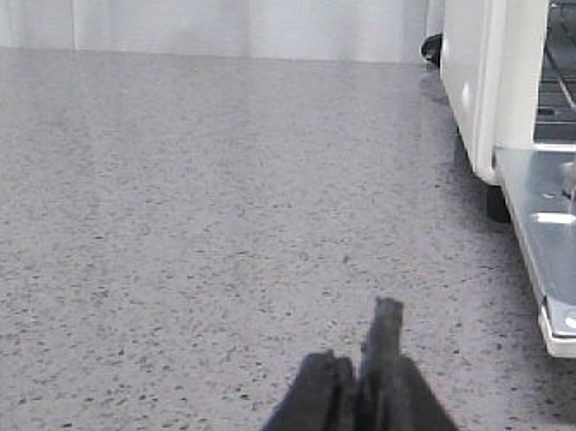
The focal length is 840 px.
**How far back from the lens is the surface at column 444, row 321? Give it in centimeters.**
32.2 centimeters

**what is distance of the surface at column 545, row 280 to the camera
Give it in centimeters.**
27.3 centimeters

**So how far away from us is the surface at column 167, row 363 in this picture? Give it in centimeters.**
30.0 centimeters

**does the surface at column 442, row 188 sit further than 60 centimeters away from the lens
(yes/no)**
no

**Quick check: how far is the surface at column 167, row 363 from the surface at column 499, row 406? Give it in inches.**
4.5 inches

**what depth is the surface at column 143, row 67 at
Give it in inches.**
28.9 inches

